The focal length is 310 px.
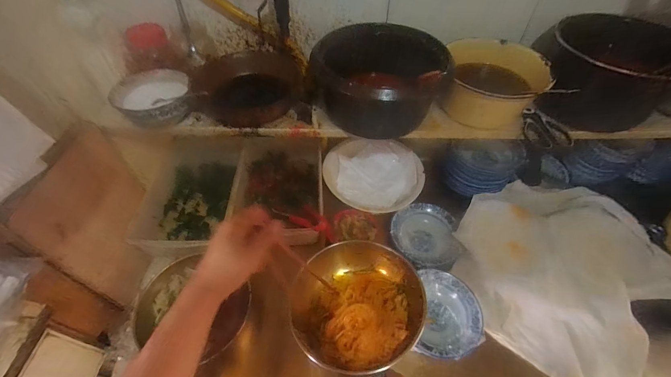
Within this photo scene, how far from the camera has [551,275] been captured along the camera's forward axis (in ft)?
2.121

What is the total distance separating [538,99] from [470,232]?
312mm

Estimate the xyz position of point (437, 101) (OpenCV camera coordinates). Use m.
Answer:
(0.200, -0.170, 0.596)

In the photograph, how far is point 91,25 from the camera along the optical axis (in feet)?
1.721

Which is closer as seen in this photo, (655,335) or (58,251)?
(58,251)

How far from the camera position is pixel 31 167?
33.2cm

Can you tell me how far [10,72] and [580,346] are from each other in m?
1.133

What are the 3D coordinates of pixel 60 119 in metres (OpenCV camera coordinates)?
(-0.498, -0.125, 0.553)

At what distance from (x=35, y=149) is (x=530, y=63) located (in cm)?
76.5

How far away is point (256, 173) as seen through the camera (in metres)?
0.833

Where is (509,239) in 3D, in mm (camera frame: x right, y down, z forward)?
(385, 113, 675)

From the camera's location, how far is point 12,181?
12.35 inches

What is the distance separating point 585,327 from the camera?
2.028ft

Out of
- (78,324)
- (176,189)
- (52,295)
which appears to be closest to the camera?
(52,295)

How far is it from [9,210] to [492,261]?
2.833 ft

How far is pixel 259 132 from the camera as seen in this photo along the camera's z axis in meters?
0.606

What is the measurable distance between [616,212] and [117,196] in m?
1.091

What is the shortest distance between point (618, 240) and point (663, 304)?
0.234m

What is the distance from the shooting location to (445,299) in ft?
2.064

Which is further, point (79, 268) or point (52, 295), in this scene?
point (79, 268)

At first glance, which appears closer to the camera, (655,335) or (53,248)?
(53,248)

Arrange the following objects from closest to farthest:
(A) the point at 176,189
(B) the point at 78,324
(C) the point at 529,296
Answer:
(B) the point at 78,324 < (C) the point at 529,296 < (A) the point at 176,189

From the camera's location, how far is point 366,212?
762mm
